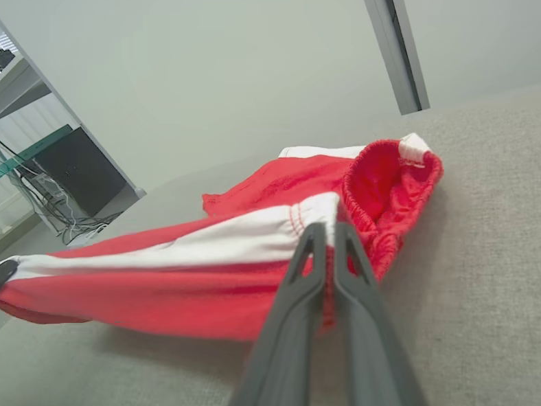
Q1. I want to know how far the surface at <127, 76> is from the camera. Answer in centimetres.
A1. Around 97.3 cm

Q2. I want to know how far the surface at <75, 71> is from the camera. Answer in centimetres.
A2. Around 104.2 cm

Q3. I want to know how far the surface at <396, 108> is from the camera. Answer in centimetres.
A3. Around 68.6 cm

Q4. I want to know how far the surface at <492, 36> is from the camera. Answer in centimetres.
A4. Around 53.0 cm

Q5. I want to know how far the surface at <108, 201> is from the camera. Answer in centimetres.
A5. Around 222.4 cm

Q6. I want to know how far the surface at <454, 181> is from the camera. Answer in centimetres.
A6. Around 24.2 cm

